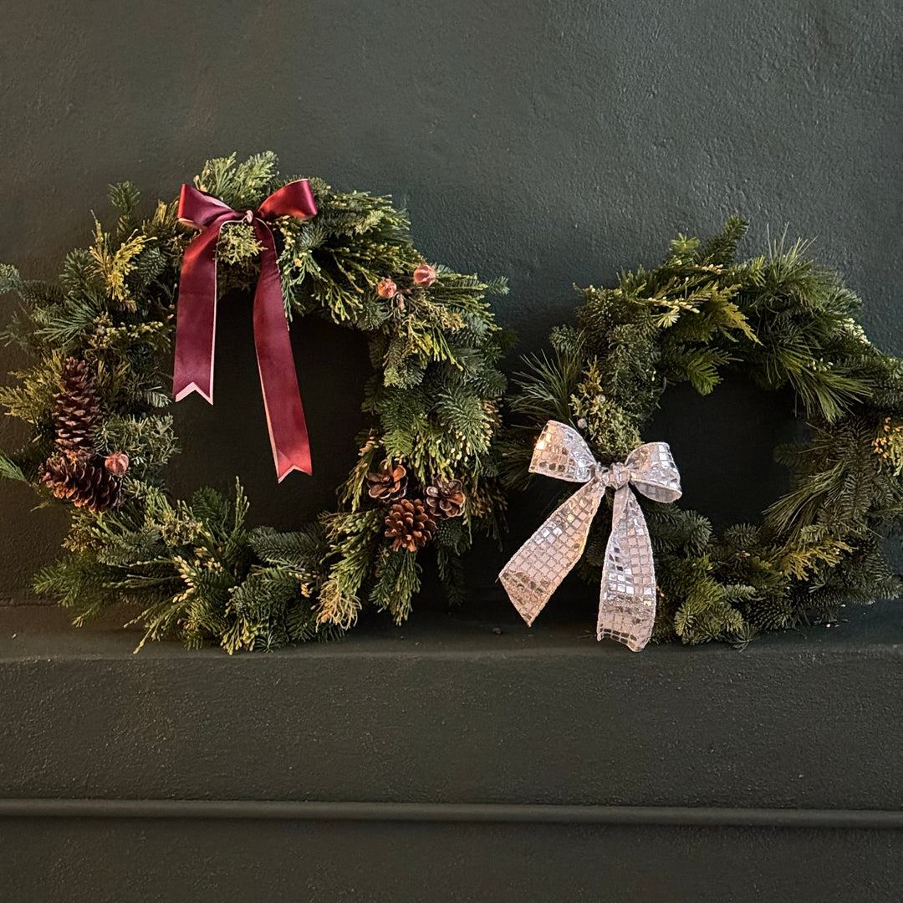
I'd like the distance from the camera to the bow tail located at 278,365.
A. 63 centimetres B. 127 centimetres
B
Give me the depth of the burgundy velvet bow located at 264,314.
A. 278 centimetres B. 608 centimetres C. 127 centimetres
C
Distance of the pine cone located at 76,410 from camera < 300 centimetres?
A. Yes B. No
A
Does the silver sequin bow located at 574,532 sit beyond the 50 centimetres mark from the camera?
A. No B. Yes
B
